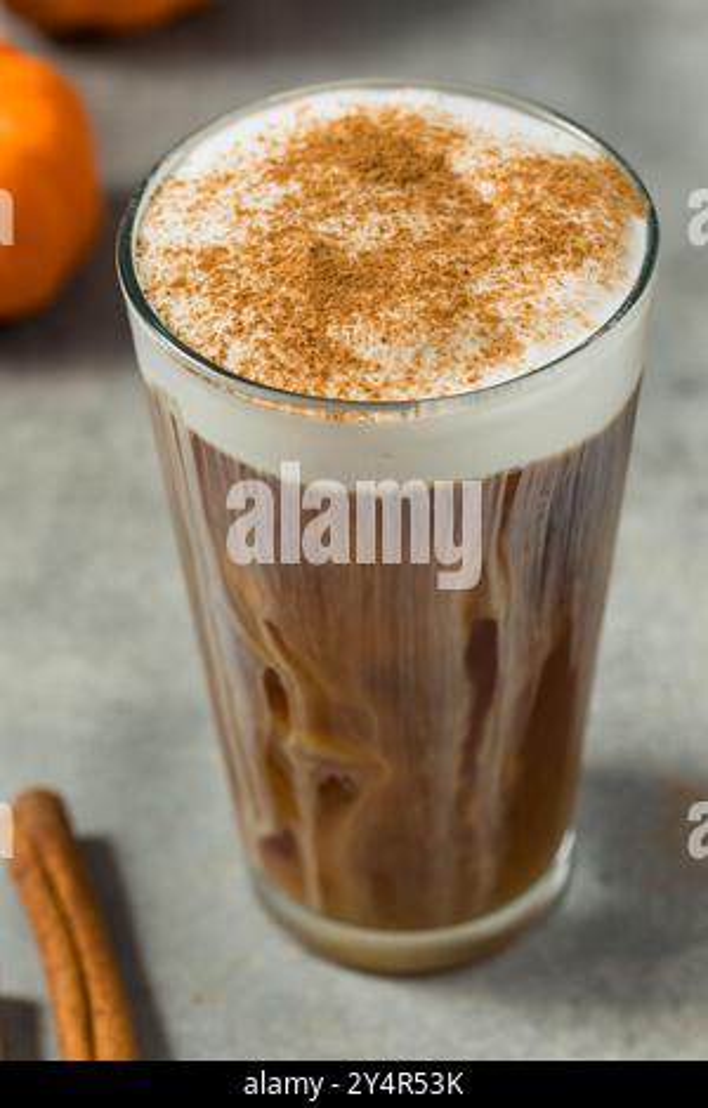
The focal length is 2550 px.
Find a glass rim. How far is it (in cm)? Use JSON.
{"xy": [343, 404], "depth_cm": 39.5}
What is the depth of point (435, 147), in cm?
44.2
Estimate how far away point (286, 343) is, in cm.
40.8
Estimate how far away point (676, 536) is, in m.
0.602
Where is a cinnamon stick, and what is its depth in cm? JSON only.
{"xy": [69, 934], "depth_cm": 50.7}
